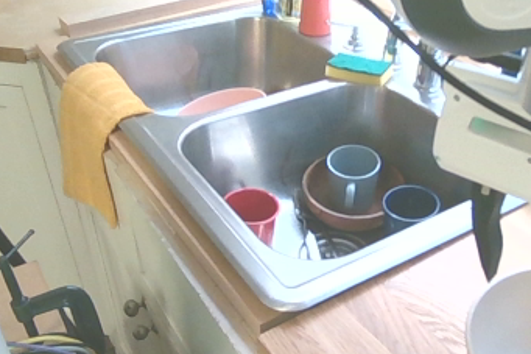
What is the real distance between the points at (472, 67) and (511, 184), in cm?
8.7
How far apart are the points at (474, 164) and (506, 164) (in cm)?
2.6
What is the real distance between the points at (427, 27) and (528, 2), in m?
0.05
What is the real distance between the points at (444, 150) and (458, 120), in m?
0.03
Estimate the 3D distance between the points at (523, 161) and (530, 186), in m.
0.02
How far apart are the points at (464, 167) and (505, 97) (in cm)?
6.8
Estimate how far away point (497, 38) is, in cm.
29.4
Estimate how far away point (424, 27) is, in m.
0.30
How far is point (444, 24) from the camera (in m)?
0.29
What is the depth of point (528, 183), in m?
0.42
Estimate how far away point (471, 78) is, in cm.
42.3
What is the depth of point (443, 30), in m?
0.30
